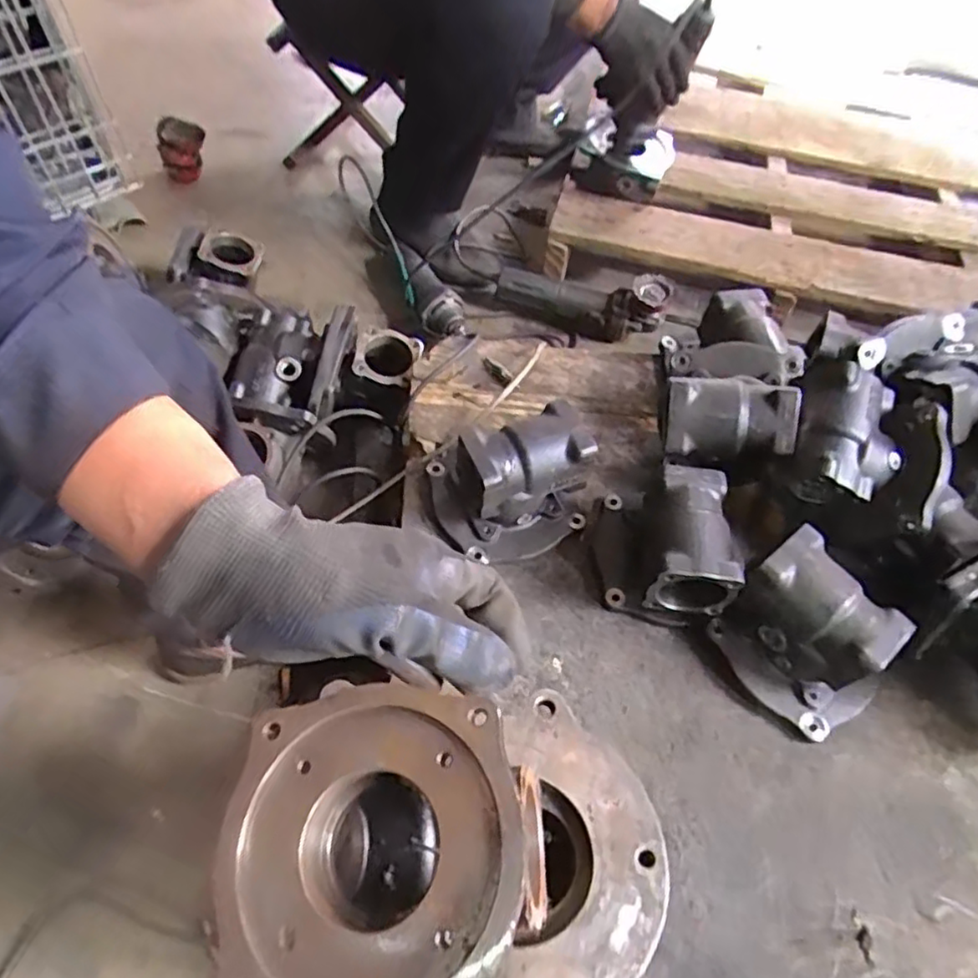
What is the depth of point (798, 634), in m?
0.55
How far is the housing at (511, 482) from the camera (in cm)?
68.5
